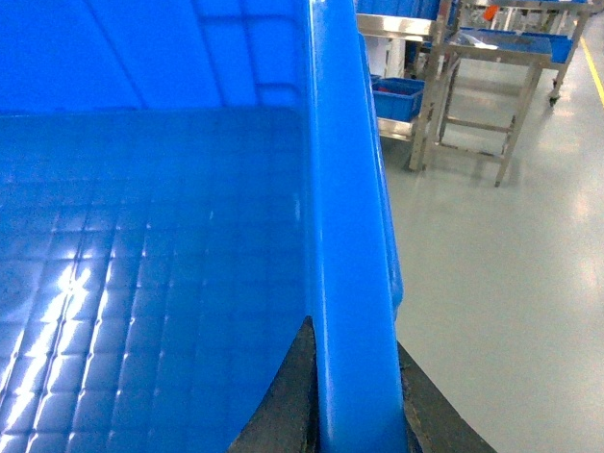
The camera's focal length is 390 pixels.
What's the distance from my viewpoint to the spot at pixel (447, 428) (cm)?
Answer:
Close to 6.3 cm.
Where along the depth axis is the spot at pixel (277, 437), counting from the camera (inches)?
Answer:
2.4 in from the camera.
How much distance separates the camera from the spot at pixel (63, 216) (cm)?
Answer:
Estimated at 27.8 cm.
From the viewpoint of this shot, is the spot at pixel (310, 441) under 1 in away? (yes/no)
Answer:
No.
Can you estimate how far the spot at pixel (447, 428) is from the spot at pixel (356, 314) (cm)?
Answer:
Best guess: 2.6 cm.
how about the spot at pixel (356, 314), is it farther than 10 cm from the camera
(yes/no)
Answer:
No.
